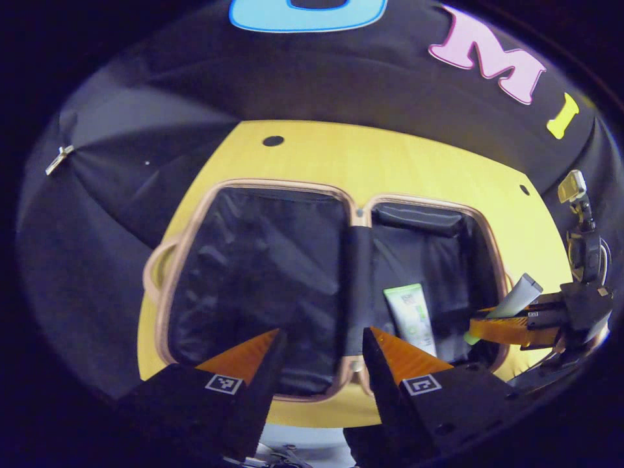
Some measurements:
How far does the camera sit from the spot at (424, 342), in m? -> 0.222 m.
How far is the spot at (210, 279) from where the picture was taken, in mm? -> 270 mm.
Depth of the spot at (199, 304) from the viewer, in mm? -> 247 mm.
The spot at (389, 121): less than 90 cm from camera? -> Yes.
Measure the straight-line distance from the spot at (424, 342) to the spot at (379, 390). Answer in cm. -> 21.1 cm.
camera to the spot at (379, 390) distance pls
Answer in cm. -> 7.1 cm.
